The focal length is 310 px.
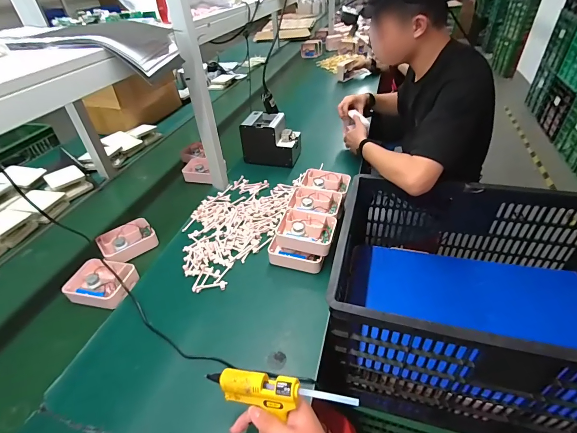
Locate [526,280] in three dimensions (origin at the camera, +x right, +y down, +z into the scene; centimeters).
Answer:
(68.7, 18.3, 90.2)

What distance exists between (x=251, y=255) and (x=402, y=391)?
46.6 centimetres

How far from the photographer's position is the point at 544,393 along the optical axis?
22.04 inches

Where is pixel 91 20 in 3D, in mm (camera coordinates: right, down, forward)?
(-505, -501, 801)

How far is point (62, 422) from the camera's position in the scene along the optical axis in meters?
0.49

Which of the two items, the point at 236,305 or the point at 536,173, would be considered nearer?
the point at 236,305

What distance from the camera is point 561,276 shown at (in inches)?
34.56

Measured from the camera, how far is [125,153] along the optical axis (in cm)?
120.3

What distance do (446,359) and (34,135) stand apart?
5.640 feet

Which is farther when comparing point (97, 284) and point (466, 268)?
point (466, 268)

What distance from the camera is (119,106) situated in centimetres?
131.0

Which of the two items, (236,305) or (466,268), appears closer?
(236,305)

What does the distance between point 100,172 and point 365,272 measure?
959mm

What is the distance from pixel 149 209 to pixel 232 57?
4.748 ft

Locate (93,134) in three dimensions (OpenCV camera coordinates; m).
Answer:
(-0.636, -0.267, 1.022)

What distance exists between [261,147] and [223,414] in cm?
78.4

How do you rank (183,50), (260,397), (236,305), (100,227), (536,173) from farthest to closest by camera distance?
(536,173), (100,227), (183,50), (236,305), (260,397)

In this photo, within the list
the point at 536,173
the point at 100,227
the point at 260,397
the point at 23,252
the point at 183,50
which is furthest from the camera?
the point at 536,173

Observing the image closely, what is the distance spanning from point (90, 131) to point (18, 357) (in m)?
0.69

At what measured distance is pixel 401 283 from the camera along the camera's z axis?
3.059 feet

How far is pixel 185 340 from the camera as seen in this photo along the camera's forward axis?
610 millimetres

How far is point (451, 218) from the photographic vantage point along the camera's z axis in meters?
0.91

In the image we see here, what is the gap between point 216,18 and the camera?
34.91 inches
